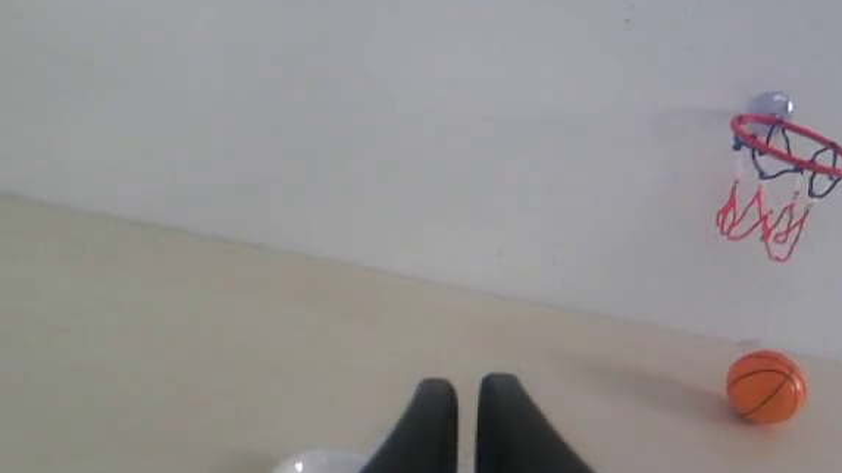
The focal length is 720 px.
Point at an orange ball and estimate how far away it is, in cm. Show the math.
Pixel: (766, 388)
Endpoints: (767, 350), (767, 425)
Size in the image = 425 − 350 = 75 px
Actual size ≈ 6.0 cm
Depth = focal length × actual size ÷ size in the image = 720 × 6.0 ÷ 75 = 57.6 cm
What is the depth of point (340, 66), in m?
0.63
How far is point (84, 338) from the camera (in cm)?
50.2
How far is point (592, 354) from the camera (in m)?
0.65
